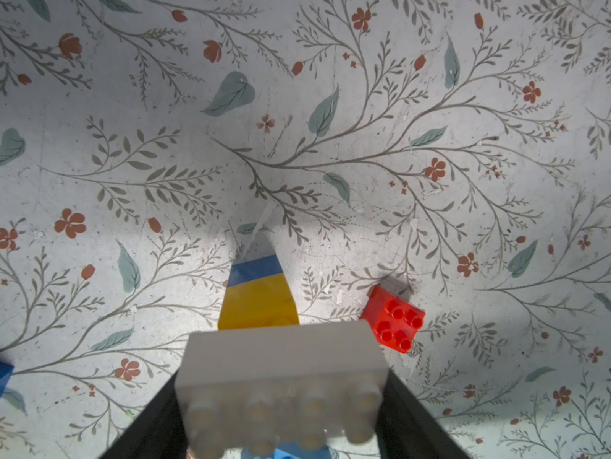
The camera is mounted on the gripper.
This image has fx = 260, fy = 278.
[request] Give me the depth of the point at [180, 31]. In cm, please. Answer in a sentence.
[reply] Looking through the camera, the point at [180, 31] is about 14.3 cm away.
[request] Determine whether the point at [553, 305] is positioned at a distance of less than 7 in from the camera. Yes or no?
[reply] No
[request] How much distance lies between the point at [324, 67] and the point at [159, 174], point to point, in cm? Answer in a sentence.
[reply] The straight-line distance between the point at [324, 67] and the point at [159, 174] is 12.2 cm.
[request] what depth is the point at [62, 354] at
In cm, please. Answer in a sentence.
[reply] The point at [62, 354] is at a depth of 14.9 cm.
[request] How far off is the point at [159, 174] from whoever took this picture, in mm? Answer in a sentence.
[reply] In this image, the depth of the point at [159, 174] is roughly 150 mm.
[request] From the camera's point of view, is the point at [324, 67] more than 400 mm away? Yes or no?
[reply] No
